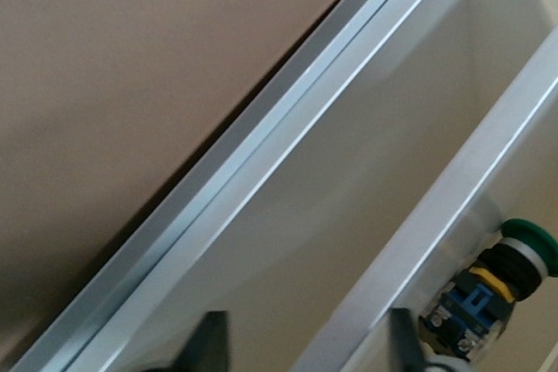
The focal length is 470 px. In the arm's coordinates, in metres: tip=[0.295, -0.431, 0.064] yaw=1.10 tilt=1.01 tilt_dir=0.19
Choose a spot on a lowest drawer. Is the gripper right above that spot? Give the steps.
Lowest drawer: pixel (311, 261)
Spot straight below the gripper: (309, 333)
Gap right in the image: about 0.033 m
Gap up in the image: about -0.037 m (measured parallel to the ground, though from here the point appears above the landing spot)
Image right, in the arm's axes = (cos(yaw), sin(yaw)) = (cos(1.10), sin(1.10)) = (0.454, 0.891)
Image up, in the arm's axes = (-sin(yaw), cos(yaw)) = (-0.891, 0.454)
Move = gap right * image right + gap up * image up = 0.033 * (0.454, 0.891) + (-0.037) * (-0.891, 0.454) = (0.048, 0.013) m
New position = tip + move = (0.295, -0.431) + (0.048, 0.013) = (0.343, -0.418) m
Distance to move = sqrt(0.048^2 + 0.013^2) = 0.050 m
Lined up (within 0.02 m)? 0.050 >= 0.02, so no
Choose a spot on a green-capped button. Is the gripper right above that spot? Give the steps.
Green-capped button: pixel (503, 279)
Spot straight below the gripper: (309, 333)
Gap right in the image: about 0.096 m
Gap up in the image: about -0.048 m (measured parallel to the ground, though from here the point appears above the landing spot)
Image right, in the arm's axes = (cos(yaw), sin(yaw)) = (cos(1.10), sin(1.10)) = (0.454, 0.891)
Image up, in the arm's axes = (-sin(yaw), cos(yaw)) = (-0.891, 0.454)
Move = gap right * image right + gap up * image up = 0.096 * (0.454, 0.891) + (-0.048) * (-0.891, 0.454) = (0.086, 0.064) m
New position = tip + move = (0.295, -0.431) + (0.086, 0.064) = (0.381, -0.367) m
Distance to move = sqrt(0.086^2 + 0.064^2) = 0.107 m
Lined up (within 0.02 m)? 0.107 >= 0.02, so no
